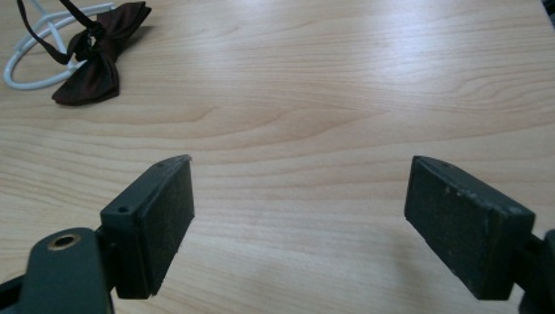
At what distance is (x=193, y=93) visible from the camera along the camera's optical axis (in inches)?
8.17

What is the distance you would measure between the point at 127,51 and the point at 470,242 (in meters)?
0.299

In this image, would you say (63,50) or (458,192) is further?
(63,50)

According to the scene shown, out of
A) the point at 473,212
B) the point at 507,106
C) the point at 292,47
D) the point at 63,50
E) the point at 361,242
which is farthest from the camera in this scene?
the point at 63,50

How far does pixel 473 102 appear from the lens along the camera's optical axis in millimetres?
149

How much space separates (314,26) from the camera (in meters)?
0.220

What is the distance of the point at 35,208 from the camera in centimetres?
17.7

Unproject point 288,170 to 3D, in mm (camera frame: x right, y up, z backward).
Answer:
(6, -7, -151)

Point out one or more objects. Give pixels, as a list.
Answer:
- bow tie (98,55)

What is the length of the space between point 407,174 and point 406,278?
0.047m

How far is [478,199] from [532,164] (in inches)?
3.39

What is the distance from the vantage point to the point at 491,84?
15.3cm

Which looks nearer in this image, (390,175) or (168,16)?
(390,175)

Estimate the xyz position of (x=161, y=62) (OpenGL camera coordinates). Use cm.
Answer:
(-9.9, 8.1, -24.3)

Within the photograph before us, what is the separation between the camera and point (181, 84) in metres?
0.217

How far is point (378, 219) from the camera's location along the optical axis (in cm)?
12.6

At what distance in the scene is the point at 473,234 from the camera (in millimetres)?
69

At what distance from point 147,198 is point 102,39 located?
24.3 centimetres
